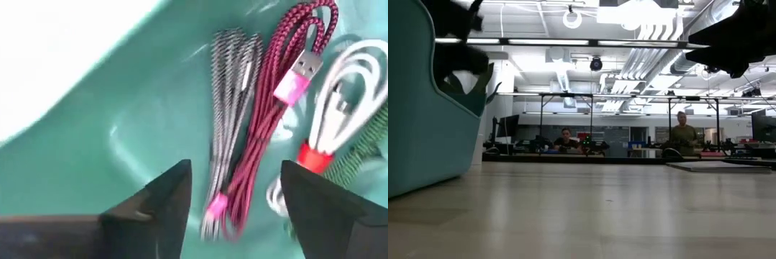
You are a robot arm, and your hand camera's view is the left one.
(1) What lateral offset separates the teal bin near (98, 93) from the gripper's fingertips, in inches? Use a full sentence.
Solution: With respect to the gripper tips, the lateral displacement of the teal bin near (98, 93) is 3.9 inches left.
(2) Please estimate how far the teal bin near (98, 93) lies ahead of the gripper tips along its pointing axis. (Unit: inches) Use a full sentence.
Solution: The forward offset of the teal bin near (98, 93) from the gripper's fingertips along the gripper's axis is 2.6 inches.
